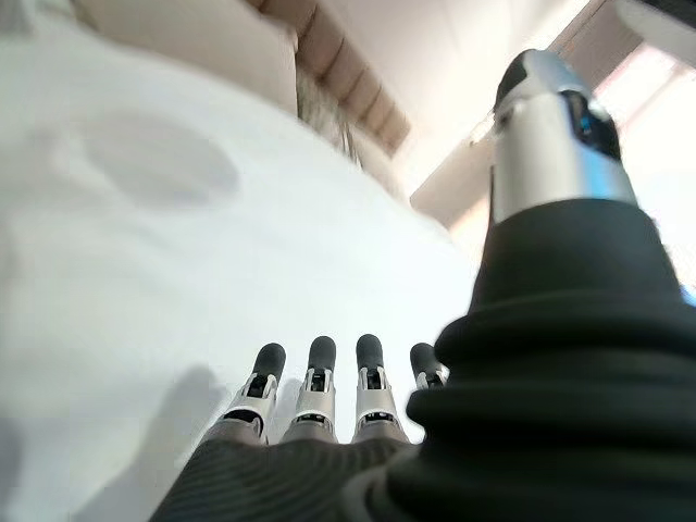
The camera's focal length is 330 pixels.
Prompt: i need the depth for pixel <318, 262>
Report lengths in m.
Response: Roughly 0.341 m.

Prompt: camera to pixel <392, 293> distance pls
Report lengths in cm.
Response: Roughly 39.5 cm.

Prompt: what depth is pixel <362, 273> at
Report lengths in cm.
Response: Roughly 38.0 cm.

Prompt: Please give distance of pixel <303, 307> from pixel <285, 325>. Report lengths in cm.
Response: Roughly 2.9 cm.

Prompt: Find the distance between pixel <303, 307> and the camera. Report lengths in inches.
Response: Roughly 11.2 in.

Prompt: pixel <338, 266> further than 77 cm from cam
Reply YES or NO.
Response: NO.

